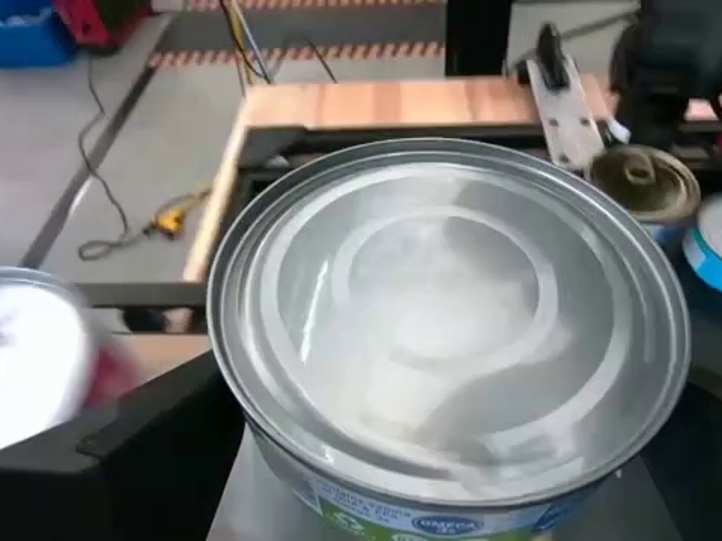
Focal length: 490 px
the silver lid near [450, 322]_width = 8cm.
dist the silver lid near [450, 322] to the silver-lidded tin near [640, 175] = 37cm.
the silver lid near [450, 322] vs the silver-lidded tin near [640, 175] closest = The silver lid.
